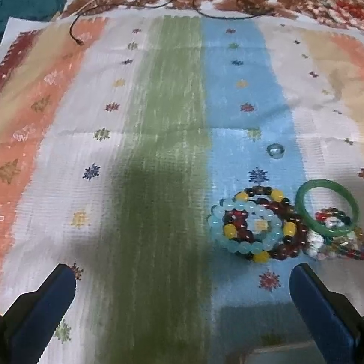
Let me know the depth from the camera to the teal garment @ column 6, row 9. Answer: About 49.8 centimeters.
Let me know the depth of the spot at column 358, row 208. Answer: About 25.4 centimeters.
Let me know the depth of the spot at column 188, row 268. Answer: About 22.8 centimeters.
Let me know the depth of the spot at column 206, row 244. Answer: About 24.2 centimeters.
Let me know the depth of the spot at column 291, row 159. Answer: About 29.5 centimeters.
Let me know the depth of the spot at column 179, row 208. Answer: About 26.3 centimeters.
